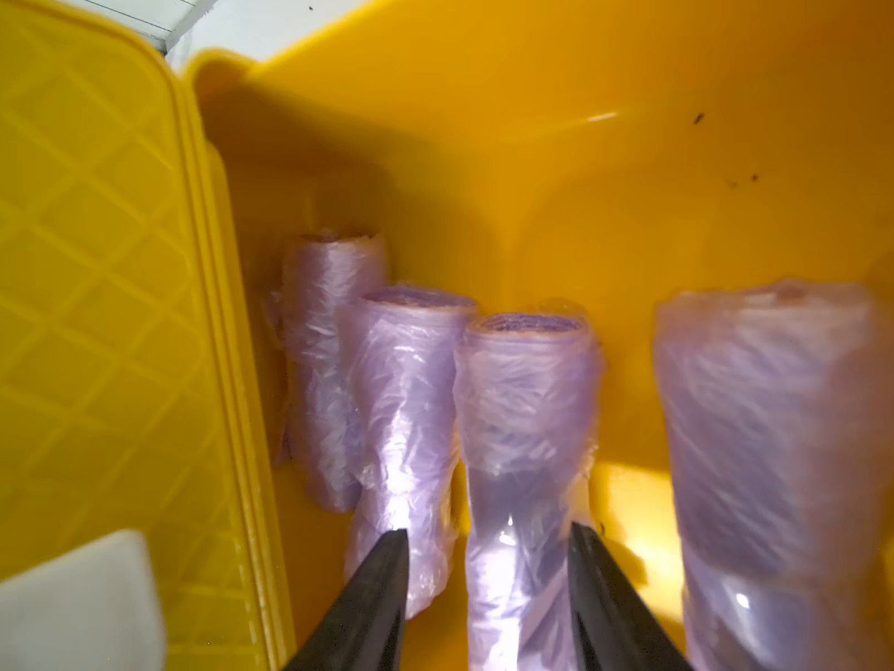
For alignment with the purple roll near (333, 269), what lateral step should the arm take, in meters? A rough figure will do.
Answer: Left: 0.05 meters.
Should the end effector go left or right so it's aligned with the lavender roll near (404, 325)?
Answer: Left.
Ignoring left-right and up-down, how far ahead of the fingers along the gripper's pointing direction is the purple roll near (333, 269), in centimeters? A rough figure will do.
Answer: 5 centimeters.
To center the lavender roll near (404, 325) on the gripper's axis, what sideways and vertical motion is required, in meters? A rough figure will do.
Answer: Left: 0.02 meters, up: 0.04 meters.
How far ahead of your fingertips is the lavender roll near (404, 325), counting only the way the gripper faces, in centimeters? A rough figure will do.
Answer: 3 centimeters.
